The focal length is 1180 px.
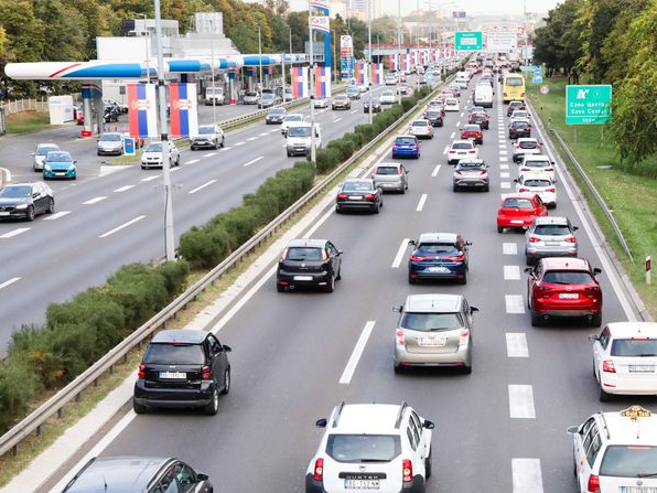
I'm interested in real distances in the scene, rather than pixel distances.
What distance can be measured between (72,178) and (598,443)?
165 ft

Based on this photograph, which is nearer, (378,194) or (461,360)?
(461,360)

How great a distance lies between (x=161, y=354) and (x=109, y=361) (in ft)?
9.34

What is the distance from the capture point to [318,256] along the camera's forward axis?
32.3 m

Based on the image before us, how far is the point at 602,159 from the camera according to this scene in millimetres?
68754

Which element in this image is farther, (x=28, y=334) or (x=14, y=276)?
(x=14, y=276)

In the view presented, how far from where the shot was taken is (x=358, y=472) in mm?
15460

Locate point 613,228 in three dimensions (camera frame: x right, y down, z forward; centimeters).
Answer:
(999, -62, 4146)

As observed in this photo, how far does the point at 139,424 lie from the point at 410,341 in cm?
577

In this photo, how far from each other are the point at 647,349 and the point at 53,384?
11.0 meters

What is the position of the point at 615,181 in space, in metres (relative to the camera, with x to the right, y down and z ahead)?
(14.17, -3.21, 58.35)

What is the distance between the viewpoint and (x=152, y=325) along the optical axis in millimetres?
26171

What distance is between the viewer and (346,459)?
15.6 m

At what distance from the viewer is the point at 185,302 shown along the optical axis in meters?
29.3

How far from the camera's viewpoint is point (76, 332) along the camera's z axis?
22659mm

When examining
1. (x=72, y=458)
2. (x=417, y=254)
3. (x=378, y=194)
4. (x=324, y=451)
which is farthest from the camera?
(x=378, y=194)

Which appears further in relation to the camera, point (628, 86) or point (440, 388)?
point (628, 86)

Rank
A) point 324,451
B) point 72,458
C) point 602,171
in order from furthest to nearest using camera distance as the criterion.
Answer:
point 602,171 > point 72,458 > point 324,451

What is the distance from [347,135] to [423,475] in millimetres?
52522

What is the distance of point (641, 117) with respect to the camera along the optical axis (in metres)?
61.6

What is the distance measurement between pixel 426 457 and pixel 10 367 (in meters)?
7.30

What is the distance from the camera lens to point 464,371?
23990 millimetres

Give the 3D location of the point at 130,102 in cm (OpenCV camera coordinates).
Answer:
(-630, -460, 3771)
